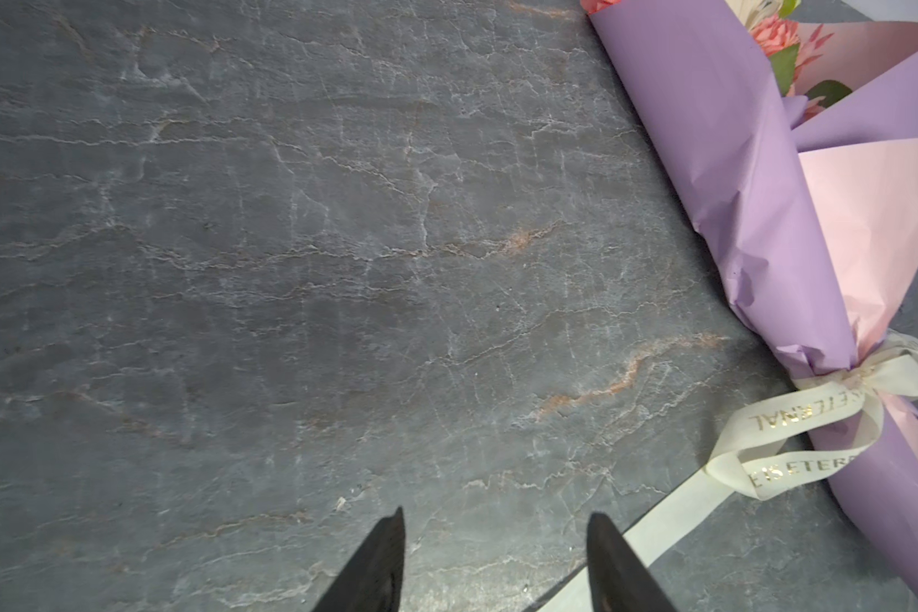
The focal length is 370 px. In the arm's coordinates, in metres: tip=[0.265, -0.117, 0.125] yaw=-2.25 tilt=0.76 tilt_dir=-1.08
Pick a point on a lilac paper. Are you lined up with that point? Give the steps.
Lilac paper: pixel (691, 65)
Spot straight below the gripper: (407, 475)
Gap right in the image ~ 0.161 m
Gap up in the image ~ 0.235 m
Image right, in the arm's axes = (cos(yaw), sin(yaw)) = (cos(-2.25), sin(-2.25)) = (-0.628, -0.778)
Image up, in the arm's axes = (-sin(yaw), cos(yaw)) = (0.778, -0.628)
Move = gap right * image right + gap up * image up = 0.161 * (-0.628, -0.778) + 0.235 * (0.778, -0.628) = (0.082, -0.273) m
New position = tip + move = (0.265, -0.117) + (0.082, -0.273) = (0.347, -0.390) m
Distance to move = sqrt(0.082**2 + (-0.273)**2) = 0.285 m
Lined up (within 0.02 m)? 0.285 >= 0.02, so no
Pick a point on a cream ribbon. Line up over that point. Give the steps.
Cream ribbon: pixel (906, 369)
Spot straight below the gripper: (407, 475)
Gap right in the image ~ 0.322 m
Gap up in the image ~ 0.056 m
Image right, in the arm's axes = (cos(yaw), sin(yaw)) = (cos(-2.25), sin(-2.25)) = (-0.628, -0.778)
Image up, in the arm's axes = (-sin(yaw), cos(yaw)) = (0.778, -0.628)
Move = gap right * image right + gap up * image up = 0.322 * (-0.628, -0.778) + 0.056 * (0.778, -0.628) = (-0.159, -0.286) m
New position = tip + move = (0.265, -0.117) + (-0.159, -0.286) = (0.106, -0.403) m
Distance to move = sqrt((-0.159)**2 + (-0.286)**2) = 0.327 m
Already lined up (within 0.02 m)? 0.327 >= 0.02, so no
